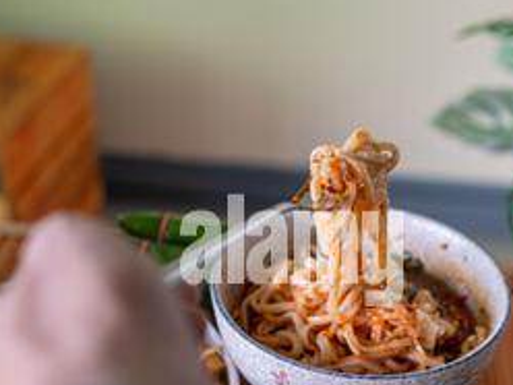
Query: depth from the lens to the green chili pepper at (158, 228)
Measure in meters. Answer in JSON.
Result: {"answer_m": 0.753}
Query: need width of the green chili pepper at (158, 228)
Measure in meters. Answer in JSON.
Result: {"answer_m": 0.017}
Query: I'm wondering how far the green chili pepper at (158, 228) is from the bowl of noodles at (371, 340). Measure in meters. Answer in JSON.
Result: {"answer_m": 0.134}
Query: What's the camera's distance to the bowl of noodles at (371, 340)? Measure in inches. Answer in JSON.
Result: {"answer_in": 28.4}
